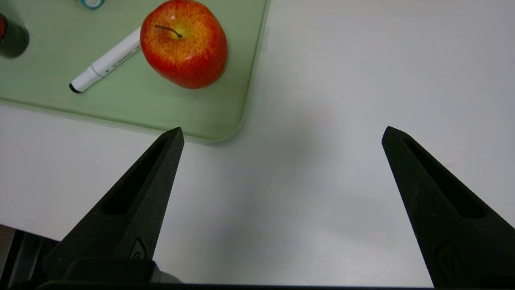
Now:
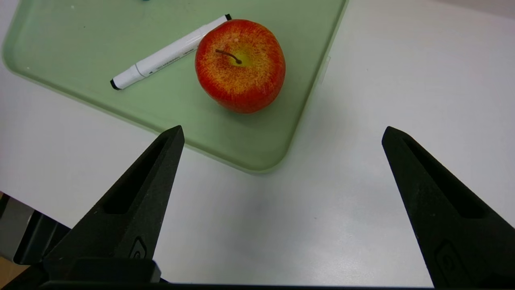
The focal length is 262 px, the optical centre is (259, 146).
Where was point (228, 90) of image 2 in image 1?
[172, 60]
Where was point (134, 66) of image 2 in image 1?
[90, 67]
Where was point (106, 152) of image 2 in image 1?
[73, 153]
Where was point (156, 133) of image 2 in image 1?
[119, 125]
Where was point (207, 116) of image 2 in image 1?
[165, 100]
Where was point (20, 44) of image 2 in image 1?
out of view
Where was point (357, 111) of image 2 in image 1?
[300, 70]
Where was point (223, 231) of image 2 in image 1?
[196, 204]
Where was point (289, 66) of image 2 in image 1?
[233, 42]
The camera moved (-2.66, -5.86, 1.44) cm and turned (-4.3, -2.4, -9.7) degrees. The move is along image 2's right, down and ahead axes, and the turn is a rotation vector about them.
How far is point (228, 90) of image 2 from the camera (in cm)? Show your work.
Match in image 1: (172, 60)
Lens distortion: small
Corrected for the turn = (172, 60) rotated by (4.3, 2.4, 9.7) degrees = (199, 26)
Parallax in y = 26 - 90 = -64 px
Pixels from centre = 26 - 146 = -120 px
Depth = (focal length * move down - pixels from centre * move ahead) / parallax = (262 * (-5.86) - (-120) * 1.44) / (-64) = (-1535.32 - (-172.8)) / (-64) = -1362.52 / (-64) = 21.3 cm
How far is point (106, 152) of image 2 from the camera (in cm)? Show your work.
Match in image 1: (73, 153)
Lens distortion: small
Corrected for the turn = (73, 153) rotated by (4.3, 2.4, 9.7) degrees = (91, 104)
Parallax in y = 104 - 152 = -48 px
Pixels from centre = 104 - 146 = -42 px
Depth = (focal length * move down - pixels from centre * move ahead) / parallax = (262 * (-5.86) - (-42) * 1.44) / (-48) = (-1535.32 - (-60.48)) / (-48) = -1474.84 / (-48) = 30.7 cm
